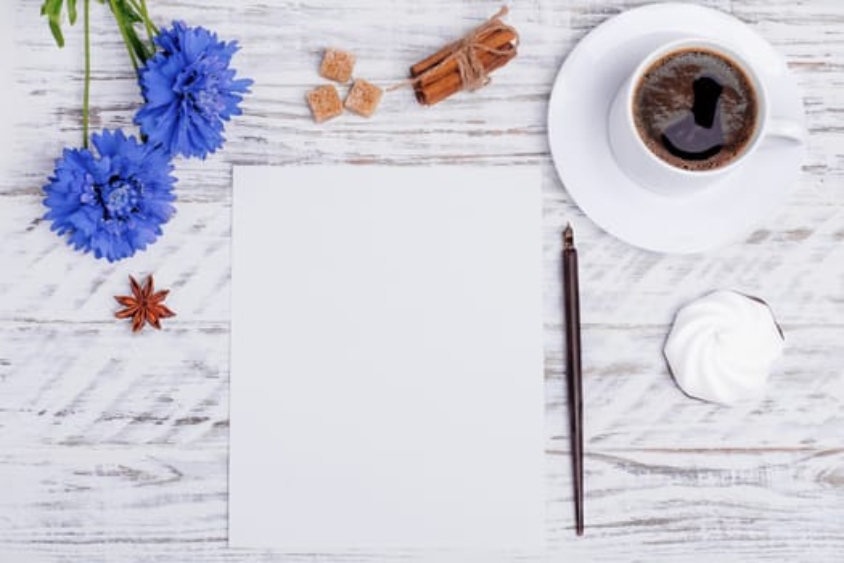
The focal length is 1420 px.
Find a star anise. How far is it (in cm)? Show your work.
Pixel: (143, 304)
Edge pixels: (114, 298), (174, 312)
Apparent size = √((174 - 114)² + (312 - 298)²) = 62 px
True size ≈ 3.6 cm
Depth = focal length · true size / apparent size = 1420 · 3.6 / 62 = 82.5 cm
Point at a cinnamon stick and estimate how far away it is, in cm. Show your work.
Pixel: (452, 63)
Edge pixels: (412, 76), (515, 34)
Apparent size = √((515 - 412)² + (76 - 34)²) = 111 px
True size ≈ 6.4 cm
Depth = focal length · true size / apparent size = 1420 · 6.4 / 111 = 81.9 cm
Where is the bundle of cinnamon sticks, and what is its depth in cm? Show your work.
Pixel: (465, 61)
Edge pixels: (415, 92), (515, 31)
Apparent size = √((515 - 415)² + (92 - 31)²) = 117 px
True size ≈ 6.8 cm
Depth = focal length · true size / apparent size = 1420 · 6.8 / 117 = 82.5 cm
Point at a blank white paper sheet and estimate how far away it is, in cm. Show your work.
Pixel: (386, 359)
Edge pixels: (380, 166), (389, 549)
Apparent size = √((389 - 380)² + (549 - 166)²) = 383 px
True size ≈ 22.5 cm
Depth = focal length · true size / apparent size = 1420 · 22.5 / 383 = 83.4 cm
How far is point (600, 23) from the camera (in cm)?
83.6
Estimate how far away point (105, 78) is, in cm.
83.6
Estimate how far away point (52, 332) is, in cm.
83.2
